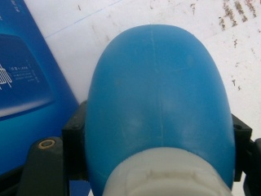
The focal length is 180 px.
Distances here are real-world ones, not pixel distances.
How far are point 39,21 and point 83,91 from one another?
3.76 inches

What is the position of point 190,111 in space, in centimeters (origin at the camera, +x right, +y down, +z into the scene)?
(2.3, 0.5, 6.7)

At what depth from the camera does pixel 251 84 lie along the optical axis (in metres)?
0.21

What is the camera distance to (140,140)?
0.06 m

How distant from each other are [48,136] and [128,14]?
0.15m

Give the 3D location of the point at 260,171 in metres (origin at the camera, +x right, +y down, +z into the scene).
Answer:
(0.045, 0.025, 0.060)

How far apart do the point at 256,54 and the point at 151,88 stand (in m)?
0.20

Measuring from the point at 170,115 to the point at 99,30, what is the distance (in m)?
0.17

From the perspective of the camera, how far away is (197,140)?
0.06 m

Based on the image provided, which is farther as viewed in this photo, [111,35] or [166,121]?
[111,35]

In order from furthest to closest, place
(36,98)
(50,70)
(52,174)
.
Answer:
1. (50,70)
2. (36,98)
3. (52,174)

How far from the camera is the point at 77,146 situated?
0.08 meters

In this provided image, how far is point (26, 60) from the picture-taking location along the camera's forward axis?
157mm

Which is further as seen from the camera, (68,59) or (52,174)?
(68,59)

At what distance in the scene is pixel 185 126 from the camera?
65 mm

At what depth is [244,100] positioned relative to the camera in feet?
0.70

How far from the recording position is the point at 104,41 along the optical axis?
207mm
